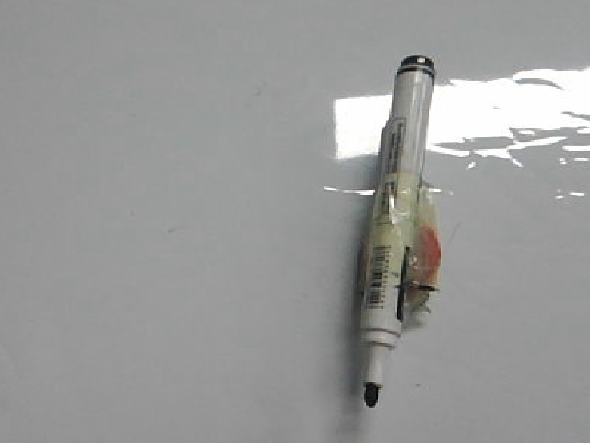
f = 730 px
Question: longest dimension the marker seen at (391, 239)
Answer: Approximately 13.4 cm.

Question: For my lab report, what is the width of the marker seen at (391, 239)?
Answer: 1.8 cm

